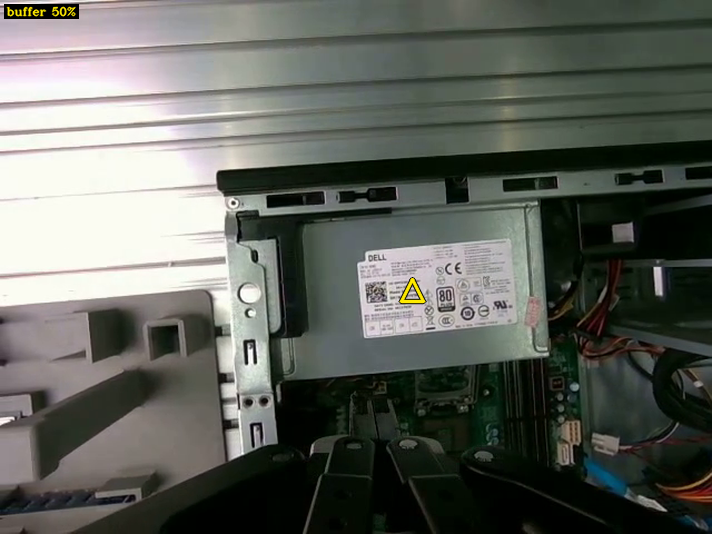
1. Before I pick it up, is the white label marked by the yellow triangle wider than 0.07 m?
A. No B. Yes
A
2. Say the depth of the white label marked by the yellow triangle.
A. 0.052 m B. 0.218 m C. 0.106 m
B
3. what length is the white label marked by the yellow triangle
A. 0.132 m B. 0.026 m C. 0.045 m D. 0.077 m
D
